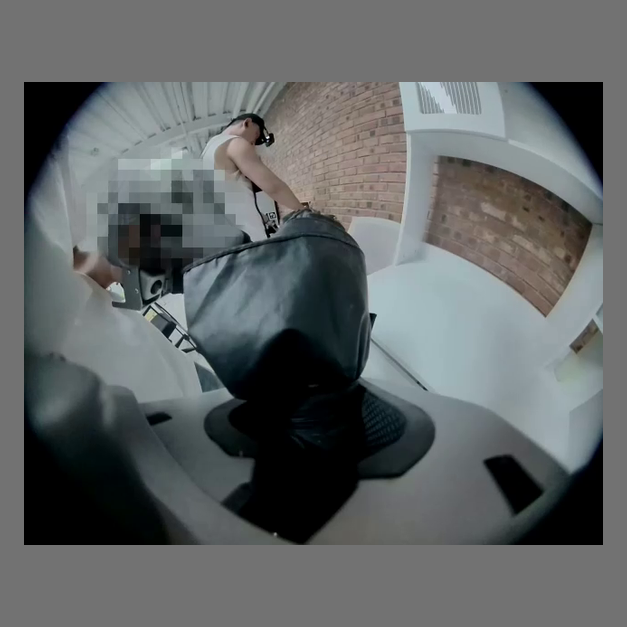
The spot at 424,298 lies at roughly 14 in from the camera.
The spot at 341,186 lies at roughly 32 in from the camera.
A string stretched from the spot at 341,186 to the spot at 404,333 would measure 44 in.
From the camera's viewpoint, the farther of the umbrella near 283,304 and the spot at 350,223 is the spot at 350,223.
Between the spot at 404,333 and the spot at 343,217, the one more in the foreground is the spot at 404,333.
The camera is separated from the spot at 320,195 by 41 in.
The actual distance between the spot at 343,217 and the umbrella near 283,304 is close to 47 in.
